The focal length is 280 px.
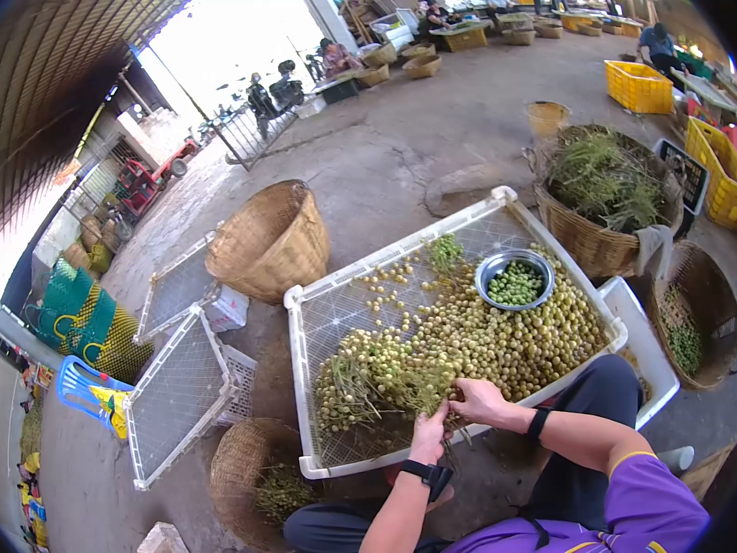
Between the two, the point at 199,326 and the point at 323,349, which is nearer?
the point at 323,349

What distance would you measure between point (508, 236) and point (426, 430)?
600 millimetres

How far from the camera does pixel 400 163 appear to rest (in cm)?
181.4

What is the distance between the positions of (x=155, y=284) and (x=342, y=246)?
1478 millimetres

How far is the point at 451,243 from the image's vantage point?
31.84 inches

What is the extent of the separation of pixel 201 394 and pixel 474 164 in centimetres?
176.5

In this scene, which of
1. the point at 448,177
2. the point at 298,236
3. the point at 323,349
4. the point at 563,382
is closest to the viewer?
the point at 563,382

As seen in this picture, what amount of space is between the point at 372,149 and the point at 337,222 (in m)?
0.833

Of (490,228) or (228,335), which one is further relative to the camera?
(228,335)

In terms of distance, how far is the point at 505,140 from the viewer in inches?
59.94

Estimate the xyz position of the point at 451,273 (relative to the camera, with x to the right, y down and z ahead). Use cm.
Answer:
(23.0, -0.9, 76.8)

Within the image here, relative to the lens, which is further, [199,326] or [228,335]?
[228,335]

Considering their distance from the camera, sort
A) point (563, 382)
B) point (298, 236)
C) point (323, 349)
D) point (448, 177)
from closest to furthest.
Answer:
point (563, 382) < point (323, 349) < point (298, 236) < point (448, 177)

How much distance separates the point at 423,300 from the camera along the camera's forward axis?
2.542 feet

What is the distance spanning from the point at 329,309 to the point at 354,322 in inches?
4.02

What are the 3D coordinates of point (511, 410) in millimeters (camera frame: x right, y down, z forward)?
(231, 212, 374)

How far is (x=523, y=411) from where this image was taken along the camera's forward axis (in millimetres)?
362

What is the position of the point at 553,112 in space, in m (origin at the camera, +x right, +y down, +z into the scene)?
(1.055, -0.905, 1.138)

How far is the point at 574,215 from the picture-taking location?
583 mm

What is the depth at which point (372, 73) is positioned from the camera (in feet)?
9.224

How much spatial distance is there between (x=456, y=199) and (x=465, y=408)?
112.1cm

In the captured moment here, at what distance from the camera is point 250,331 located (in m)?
1.499

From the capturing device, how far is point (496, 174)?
132.4cm
